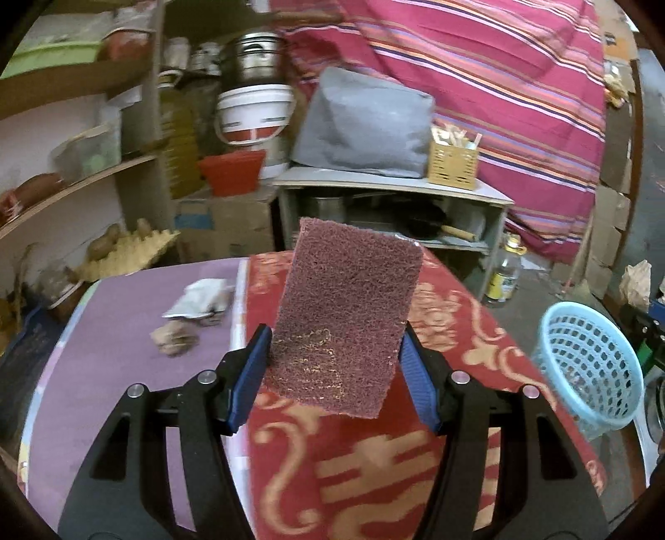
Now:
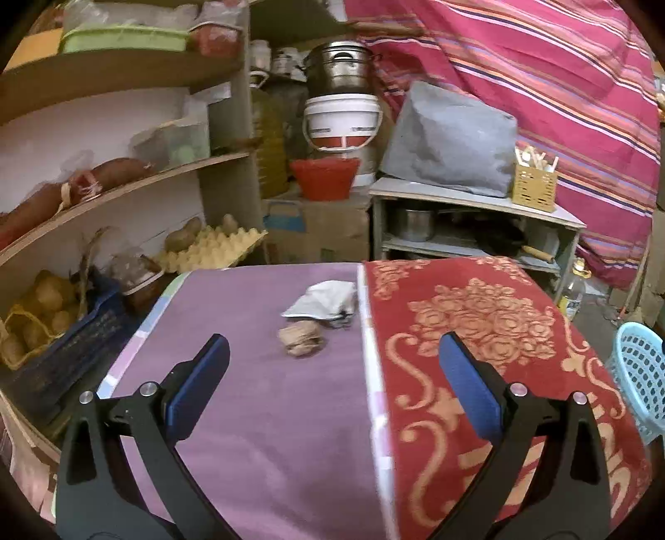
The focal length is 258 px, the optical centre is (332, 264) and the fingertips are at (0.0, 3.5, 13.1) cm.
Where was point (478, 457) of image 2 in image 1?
[345, 465]
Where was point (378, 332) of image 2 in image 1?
[247, 328]
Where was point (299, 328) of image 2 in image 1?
[166, 328]
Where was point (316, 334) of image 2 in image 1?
[182, 333]
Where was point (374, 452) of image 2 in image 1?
[229, 452]
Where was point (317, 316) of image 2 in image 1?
[189, 315]
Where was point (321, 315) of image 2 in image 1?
[192, 314]
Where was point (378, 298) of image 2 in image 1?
[254, 293]
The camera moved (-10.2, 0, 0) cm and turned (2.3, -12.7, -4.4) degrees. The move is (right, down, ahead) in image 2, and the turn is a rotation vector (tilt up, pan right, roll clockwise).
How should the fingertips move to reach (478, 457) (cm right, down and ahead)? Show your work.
Match in image 1: (345, 465)
Lens distortion: too large to triangulate
Estimated depth ≈ 15.4 cm
Right of the camera ≈ 13.2 cm
Down from the camera ≈ 17.5 cm
From the fingertips = (right, down, depth) - fingertips = (13.2, 17.5, 15.4) - (0.0, 3.5, 13.1) = (13.2, 14.0, 2.3) cm
Would closing now pinch that exact spot? no
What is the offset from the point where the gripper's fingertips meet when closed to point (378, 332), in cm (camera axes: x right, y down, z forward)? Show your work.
Match in image 1: (247, 328)
Lens distortion: too large to triangulate
Estimated depth ≈ 32.2 cm
Right of the camera ≈ 5.9 cm
Down from the camera ≈ 8.7 cm
From the fingertips = (right, down, depth) - fingertips = (5.9, 8.7, 32.2) - (0.0, 3.5, 13.1) = (5.9, 5.2, 19.1) cm
Would closing now pinch that exact spot? no
